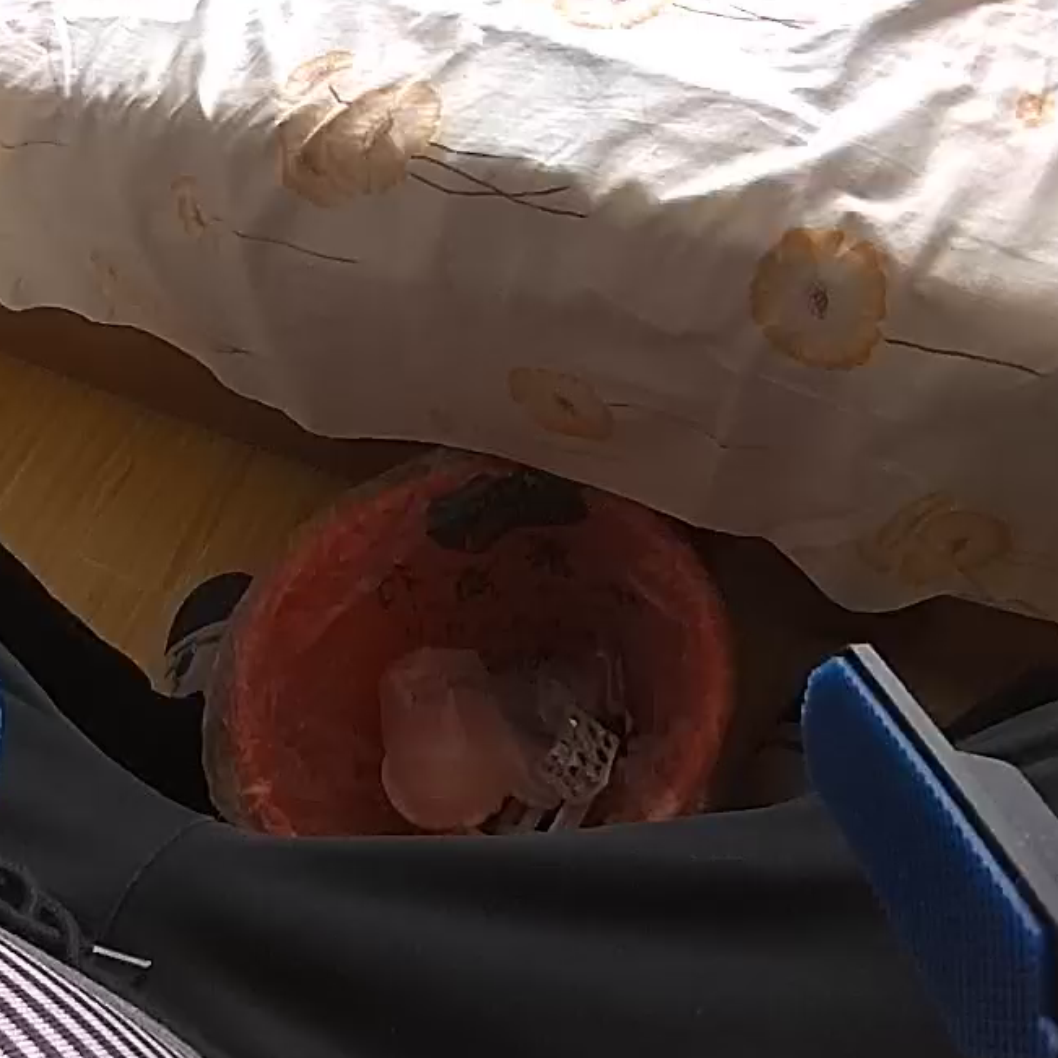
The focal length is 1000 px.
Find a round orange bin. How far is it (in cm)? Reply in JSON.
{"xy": [463, 551], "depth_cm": 69.2}
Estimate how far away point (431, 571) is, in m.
0.700
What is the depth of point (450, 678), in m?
0.757
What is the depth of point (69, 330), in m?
1.047
